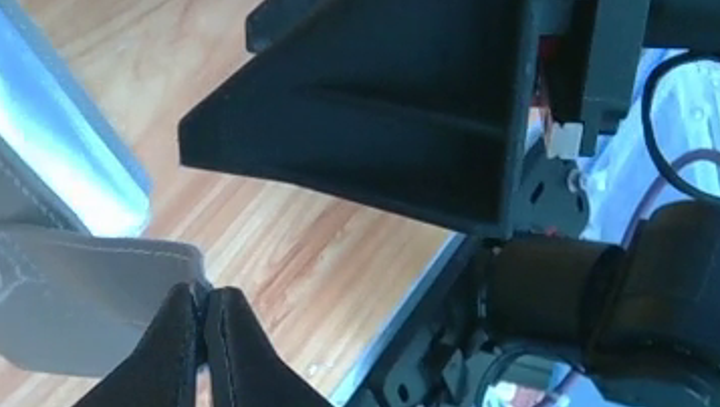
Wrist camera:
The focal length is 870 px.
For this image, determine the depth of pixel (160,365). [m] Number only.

0.102

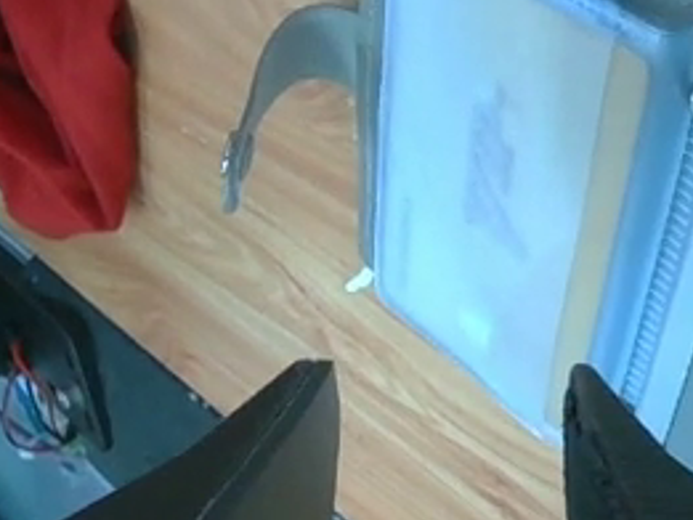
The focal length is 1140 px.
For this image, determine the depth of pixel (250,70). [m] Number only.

0.282

